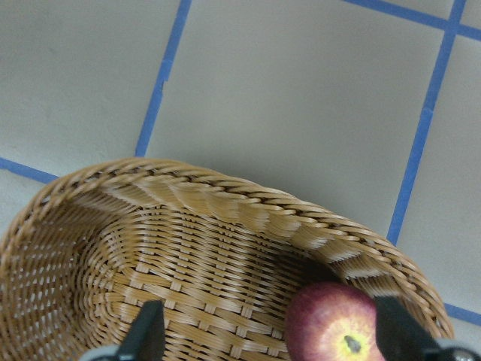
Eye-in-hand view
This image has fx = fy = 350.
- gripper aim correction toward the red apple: right 0.051 meters, down 0.044 meters
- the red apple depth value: 0.244 meters
